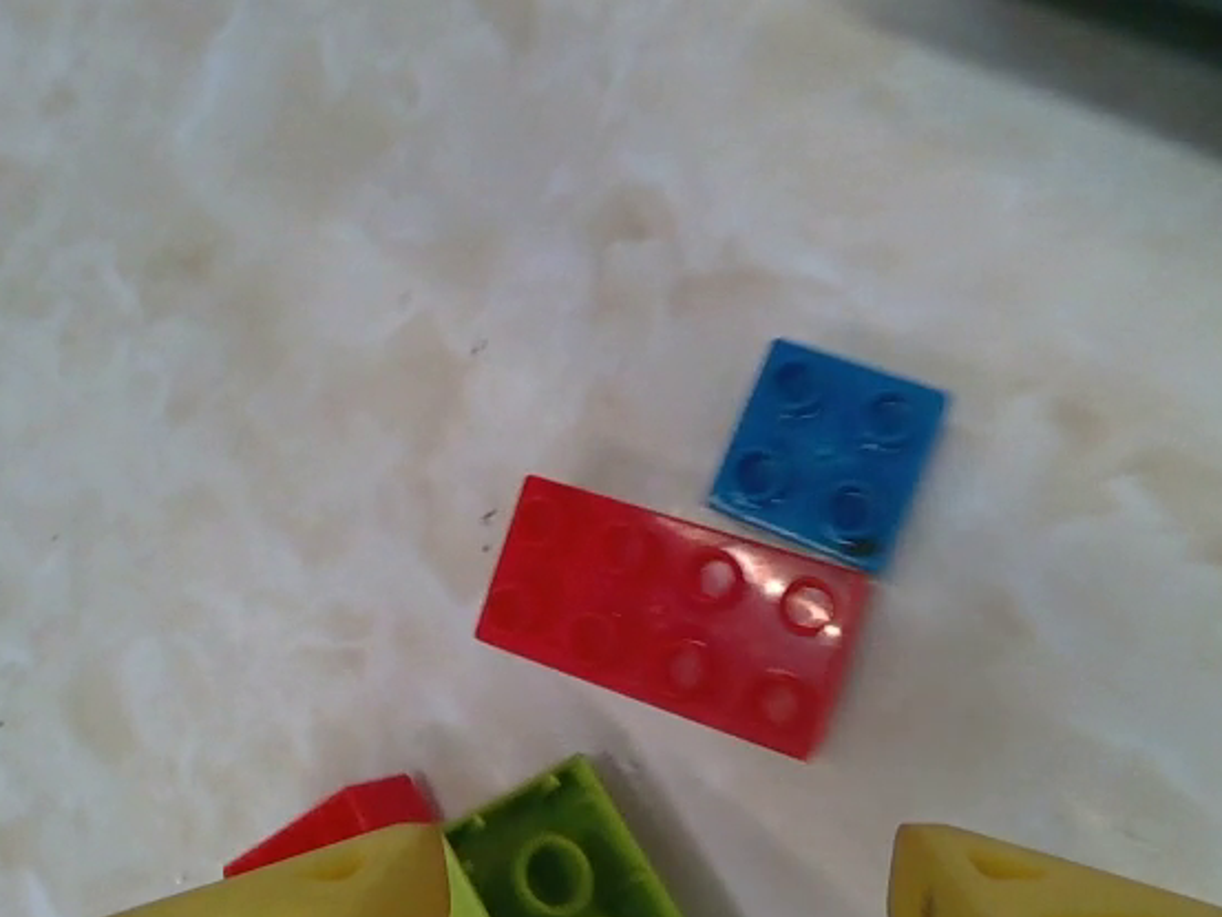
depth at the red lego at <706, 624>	145 mm
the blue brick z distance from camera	143 mm
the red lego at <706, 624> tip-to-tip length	64 mm
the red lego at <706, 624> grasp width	31 mm
